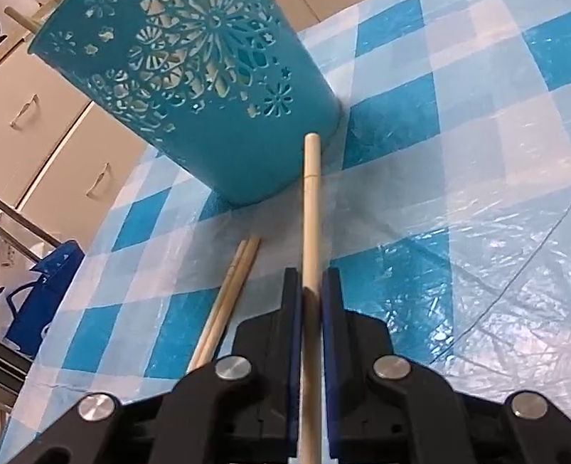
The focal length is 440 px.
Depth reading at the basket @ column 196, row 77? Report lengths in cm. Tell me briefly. I'd estimate 19.6 centimeters.
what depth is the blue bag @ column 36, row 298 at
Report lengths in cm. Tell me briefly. Close to 70.0 centimeters.
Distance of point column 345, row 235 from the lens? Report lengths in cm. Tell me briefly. Its depth is about 20.1 centimeters.
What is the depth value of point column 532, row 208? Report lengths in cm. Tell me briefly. About 14.3 centimeters.
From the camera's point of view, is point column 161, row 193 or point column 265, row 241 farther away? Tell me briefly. Point column 161, row 193 is further away.
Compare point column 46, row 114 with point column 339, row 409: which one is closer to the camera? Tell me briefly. It looks like point column 339, row 409 is nearer.
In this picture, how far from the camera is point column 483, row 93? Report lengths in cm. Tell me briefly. 19.4 centimeters.
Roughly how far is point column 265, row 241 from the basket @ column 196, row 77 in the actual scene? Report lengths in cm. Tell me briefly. Straight line: 9.3 centimeters.
